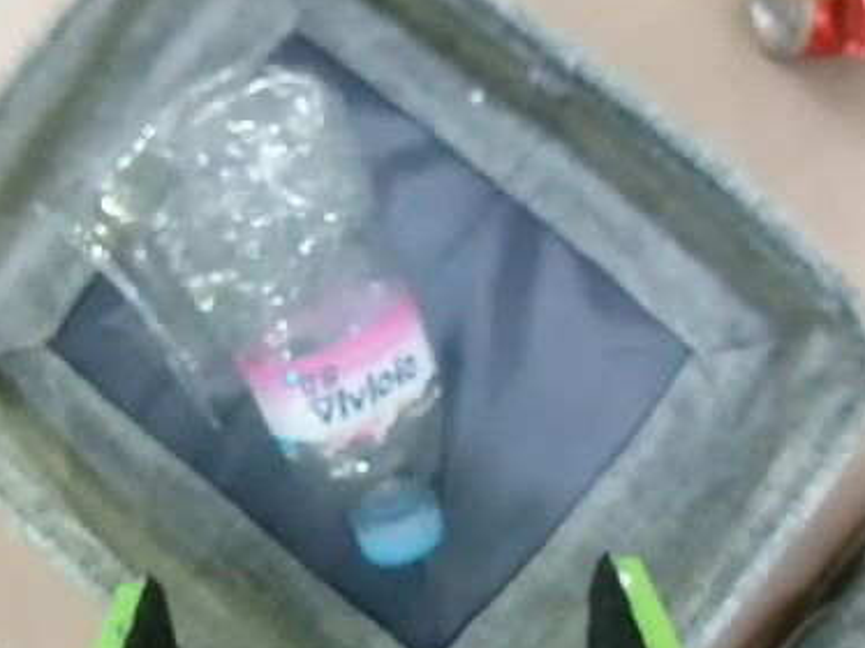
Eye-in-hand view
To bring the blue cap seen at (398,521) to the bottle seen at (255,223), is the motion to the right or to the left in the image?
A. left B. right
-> A
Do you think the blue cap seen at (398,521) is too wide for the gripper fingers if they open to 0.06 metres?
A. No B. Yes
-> A
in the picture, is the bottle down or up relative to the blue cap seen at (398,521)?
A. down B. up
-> B
